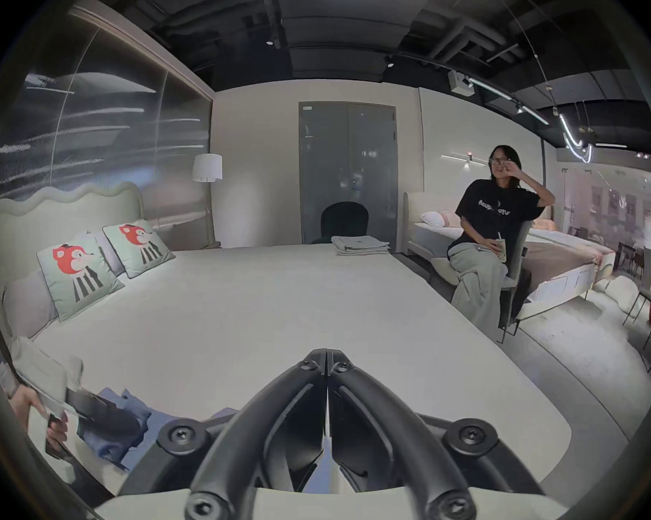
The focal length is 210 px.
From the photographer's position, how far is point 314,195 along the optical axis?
281.7cm

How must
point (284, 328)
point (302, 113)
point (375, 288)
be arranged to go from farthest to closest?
point (302, 113) > point (375, 288) > point (284, 328)

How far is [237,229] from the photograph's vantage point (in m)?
2.862

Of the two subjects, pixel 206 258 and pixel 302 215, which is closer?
pixel 206 258

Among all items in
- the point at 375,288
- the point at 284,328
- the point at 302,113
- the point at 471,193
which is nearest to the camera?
the point at 284,328

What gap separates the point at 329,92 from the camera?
7.868ft

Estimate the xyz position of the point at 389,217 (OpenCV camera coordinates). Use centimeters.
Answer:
(94.5, -63.1, 294.6)

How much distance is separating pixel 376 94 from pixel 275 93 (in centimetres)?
151.7

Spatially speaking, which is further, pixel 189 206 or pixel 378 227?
pixel 378 227

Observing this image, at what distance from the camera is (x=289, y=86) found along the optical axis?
92.22 inches

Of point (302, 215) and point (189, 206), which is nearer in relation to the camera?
point (189, 206)

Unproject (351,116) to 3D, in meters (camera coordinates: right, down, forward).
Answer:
(0.357, -2.082, 2.519)

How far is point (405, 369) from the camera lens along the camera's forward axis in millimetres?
343

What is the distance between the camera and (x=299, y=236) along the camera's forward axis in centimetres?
295.9

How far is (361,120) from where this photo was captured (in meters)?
2.540

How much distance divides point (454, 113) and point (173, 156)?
4136 millimetres

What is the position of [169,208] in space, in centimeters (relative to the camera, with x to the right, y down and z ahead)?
(-170.4, -56.4, 180.3)

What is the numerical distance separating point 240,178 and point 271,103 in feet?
4.018

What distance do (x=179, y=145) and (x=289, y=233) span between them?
192.8 centimetres

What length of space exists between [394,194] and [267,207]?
6.107ft

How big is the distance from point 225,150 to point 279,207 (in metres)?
1.236

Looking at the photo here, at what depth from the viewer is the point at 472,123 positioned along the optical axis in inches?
97.29

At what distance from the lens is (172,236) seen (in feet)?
6.163
